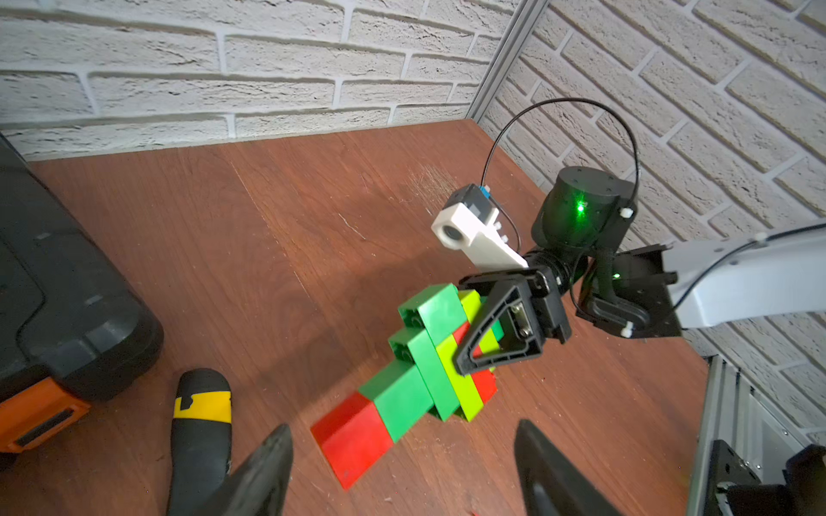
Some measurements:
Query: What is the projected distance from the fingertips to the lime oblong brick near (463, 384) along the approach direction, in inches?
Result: The forward distance from the fingertips along the gripper's pointing direction to the lime oblong brick near (463, 384) is 3.8 in.
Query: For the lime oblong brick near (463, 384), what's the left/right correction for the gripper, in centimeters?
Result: The arm's lateral step to align the jaws with the lime oblong brick near (463, 384) is 4.2 cm right.
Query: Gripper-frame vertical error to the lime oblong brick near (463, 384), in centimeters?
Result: The gripper's vertical error to the lime oblong brick near (463, 384), expressed in its own frame, is 8.6 cm down.
